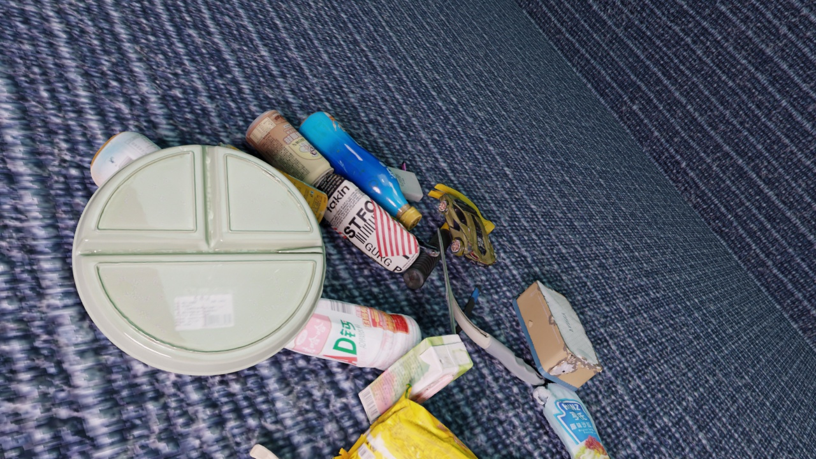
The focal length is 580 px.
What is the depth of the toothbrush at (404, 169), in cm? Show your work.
Edge pixels: (403, 160), (411, 228)
Real span across the view: about 11.3 cm
Span in pixels = sqrt((411 - 403)^2 + (228 - 160)^2) = 68 px
Distance from the camera = focal length * real span / span in pixels = 580 * 11.3 / 68 = 96.4 cm
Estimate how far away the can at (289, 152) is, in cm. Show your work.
Edge pixels: (256, 117), (320, 182)
Real span across the view: about 12.3 cm
Span in pixels = sqrt((320 - 256)^2 + (182 - 117)^2) = 91 px
Distance from the camera = focal length * real span / span in pixels = 580 * 12.3 / 91 = 78.4 cm
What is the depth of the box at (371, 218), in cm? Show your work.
Edge pixels: (316, 184), (412, 263)
Real span across the view: about 16.8 cm
Span in pixels = sqrt((412 - 316)^2 + (263 - 184)^2) = 124 px
Distance from the camera = focal length * real span / span in pixels = 580 * 16.8 / 124 = 78.6 cm
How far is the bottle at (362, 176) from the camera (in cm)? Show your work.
Edge pixels: (307, 117), (419, 221)
Real span across the view: about 21.9 cm
Span in pixels = sqrt((419 - 307)^2 + (221 - 117)^2) = 153 px
Distance from the camera = focal length * real span / span in pixels = 580 * 21.9 / 153 = 83.0 cm
